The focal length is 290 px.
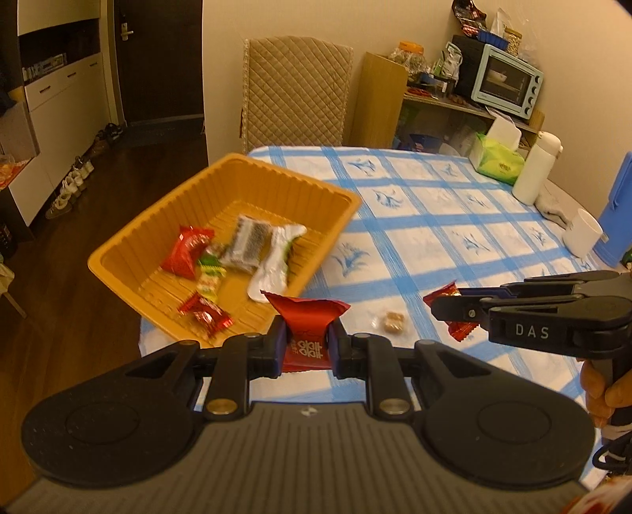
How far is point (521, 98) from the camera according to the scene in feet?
3.486

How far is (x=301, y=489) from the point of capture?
3.7 centimetres

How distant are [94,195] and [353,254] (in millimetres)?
2039

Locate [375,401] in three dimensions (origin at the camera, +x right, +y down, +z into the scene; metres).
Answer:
(0.016, 0.036, 0.062)

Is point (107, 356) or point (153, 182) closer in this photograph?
point (107, 356)

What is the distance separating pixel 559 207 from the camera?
543mm

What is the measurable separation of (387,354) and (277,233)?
30.7 cm

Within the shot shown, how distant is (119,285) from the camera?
9.37 inches

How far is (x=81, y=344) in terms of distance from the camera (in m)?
0.937

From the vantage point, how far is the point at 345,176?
0.538 metres

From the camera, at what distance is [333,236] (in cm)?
31.5

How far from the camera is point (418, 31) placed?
105.6 cm

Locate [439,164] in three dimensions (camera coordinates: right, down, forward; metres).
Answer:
(0.314, -0.207, 0.640)

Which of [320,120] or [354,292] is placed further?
[320,120]

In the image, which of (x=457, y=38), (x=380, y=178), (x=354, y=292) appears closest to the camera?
(x=354, y=292)

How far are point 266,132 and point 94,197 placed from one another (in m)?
1.406

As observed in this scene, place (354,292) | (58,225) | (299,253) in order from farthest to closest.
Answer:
(58,225), (299,253), (354,292)

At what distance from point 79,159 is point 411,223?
7.946ft

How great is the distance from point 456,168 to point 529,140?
106.0cm

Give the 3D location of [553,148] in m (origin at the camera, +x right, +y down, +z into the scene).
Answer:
(0.549, -0.229, 0.462)

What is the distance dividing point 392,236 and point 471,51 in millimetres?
1201

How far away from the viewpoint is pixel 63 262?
121.1cm

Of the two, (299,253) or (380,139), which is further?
(380,139)
